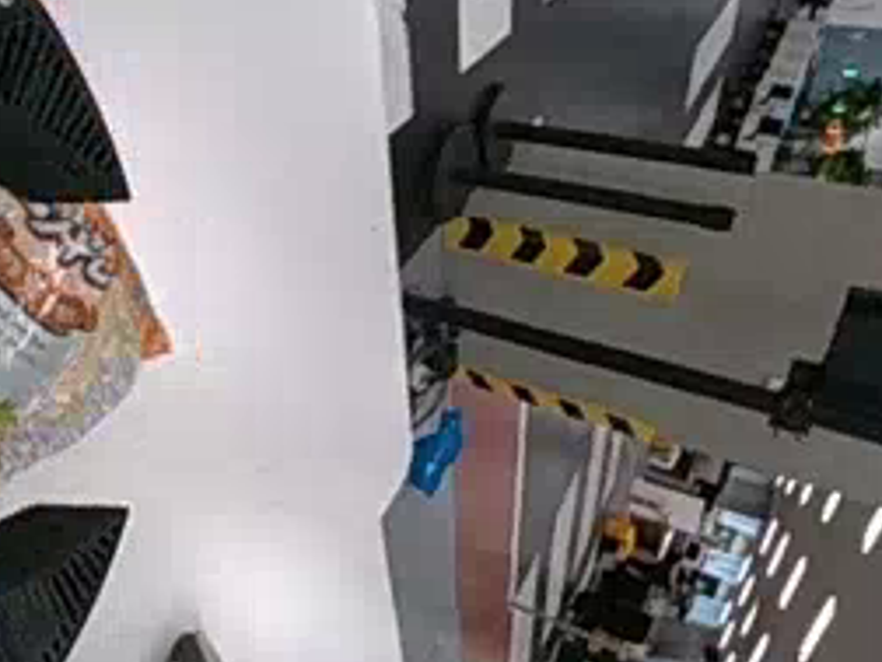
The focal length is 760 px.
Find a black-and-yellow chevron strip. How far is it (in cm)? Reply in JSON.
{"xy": [565, 257], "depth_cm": 242.0}
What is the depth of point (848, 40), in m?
11.86
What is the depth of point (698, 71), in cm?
643.2
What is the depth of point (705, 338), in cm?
218.6
